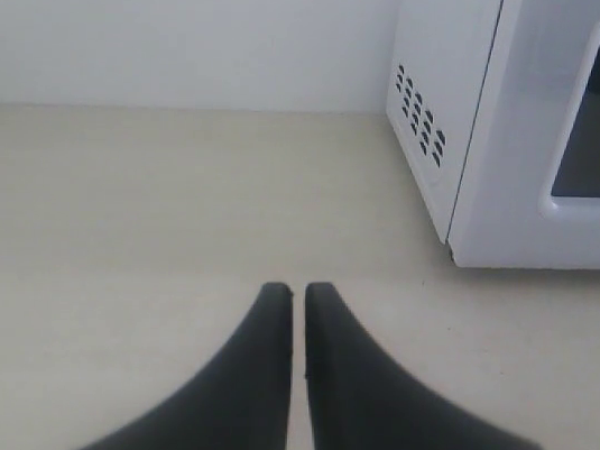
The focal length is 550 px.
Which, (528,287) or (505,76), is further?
(528,287)

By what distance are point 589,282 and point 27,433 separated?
0.396 metres

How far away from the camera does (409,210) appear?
0.504 metres

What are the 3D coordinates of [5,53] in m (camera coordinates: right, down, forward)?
(-0.325, -0.189, 0.605)

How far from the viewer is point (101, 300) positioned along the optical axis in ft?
1.267

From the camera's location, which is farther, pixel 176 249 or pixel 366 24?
pixel 366 24

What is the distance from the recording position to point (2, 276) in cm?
39.9

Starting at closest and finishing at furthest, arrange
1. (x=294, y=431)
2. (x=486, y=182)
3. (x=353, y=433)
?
(x=353, y=433) < (x=294, y=431) < (x=486, y=182)

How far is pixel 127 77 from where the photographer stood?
0.624 metres

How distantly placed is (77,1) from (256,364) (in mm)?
594

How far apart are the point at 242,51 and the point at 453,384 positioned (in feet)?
1.375

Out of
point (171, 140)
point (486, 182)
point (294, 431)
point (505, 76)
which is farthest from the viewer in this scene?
point (171, 140)

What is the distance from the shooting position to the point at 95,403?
32.0cm

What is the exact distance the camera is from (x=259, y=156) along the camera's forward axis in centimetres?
57.0

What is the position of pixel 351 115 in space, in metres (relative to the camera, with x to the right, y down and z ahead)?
(0.063, -0.134, 0.666)

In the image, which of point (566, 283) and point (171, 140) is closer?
point (566, 283)

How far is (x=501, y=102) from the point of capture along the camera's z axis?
0.314 m

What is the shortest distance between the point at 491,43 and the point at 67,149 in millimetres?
416

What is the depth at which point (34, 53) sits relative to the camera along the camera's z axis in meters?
0.606

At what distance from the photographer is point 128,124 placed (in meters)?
0.609

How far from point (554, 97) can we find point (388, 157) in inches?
11.11

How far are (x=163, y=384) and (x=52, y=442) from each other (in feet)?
0.207

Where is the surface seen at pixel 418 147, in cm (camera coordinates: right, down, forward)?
(10.6, -6.9, 48.9)
